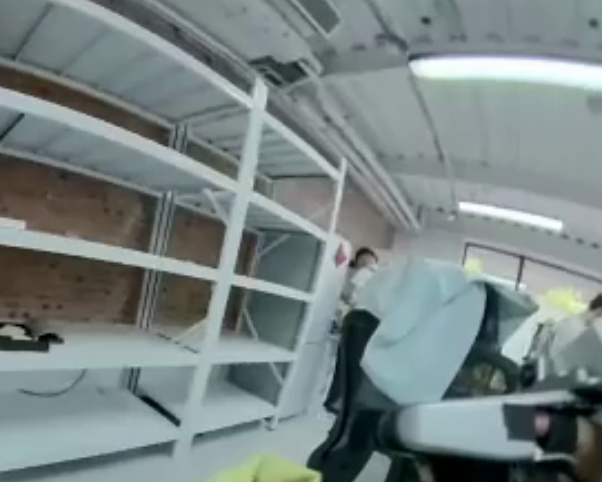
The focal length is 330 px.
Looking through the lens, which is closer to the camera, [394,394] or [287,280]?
[394,394]

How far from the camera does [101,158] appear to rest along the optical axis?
1367 millimetres

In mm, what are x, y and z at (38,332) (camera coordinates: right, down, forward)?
(-958, 296, 965)

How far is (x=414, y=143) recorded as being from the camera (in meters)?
3.993

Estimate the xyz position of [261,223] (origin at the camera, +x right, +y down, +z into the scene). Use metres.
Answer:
(-0.269, -0.126, 2.466)

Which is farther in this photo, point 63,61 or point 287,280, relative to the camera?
point 287,280

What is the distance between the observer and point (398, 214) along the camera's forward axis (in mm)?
5163

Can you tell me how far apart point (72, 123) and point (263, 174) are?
184.2 cm

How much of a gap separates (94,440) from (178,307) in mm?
1191

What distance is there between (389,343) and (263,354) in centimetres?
135.3

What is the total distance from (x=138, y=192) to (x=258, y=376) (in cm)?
159.7

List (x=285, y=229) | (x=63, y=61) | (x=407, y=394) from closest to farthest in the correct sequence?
(x=407, y=394), (x=63, y=61), (x=285, y=229)

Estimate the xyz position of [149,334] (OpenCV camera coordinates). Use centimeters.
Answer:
(-80.0, 48.9, 167.5)

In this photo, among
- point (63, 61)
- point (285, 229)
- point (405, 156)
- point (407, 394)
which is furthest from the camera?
point (405, 156)

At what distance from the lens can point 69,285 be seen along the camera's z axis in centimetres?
147.6

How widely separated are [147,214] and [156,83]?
2.475 ft

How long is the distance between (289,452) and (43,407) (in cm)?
163.4

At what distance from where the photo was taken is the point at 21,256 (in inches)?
49.03

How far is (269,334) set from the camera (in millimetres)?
2557

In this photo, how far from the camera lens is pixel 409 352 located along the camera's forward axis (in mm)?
833

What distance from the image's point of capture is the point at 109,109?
5.455 ft

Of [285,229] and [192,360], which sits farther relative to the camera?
[285,229]

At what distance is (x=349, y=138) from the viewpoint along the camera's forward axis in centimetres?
333.7
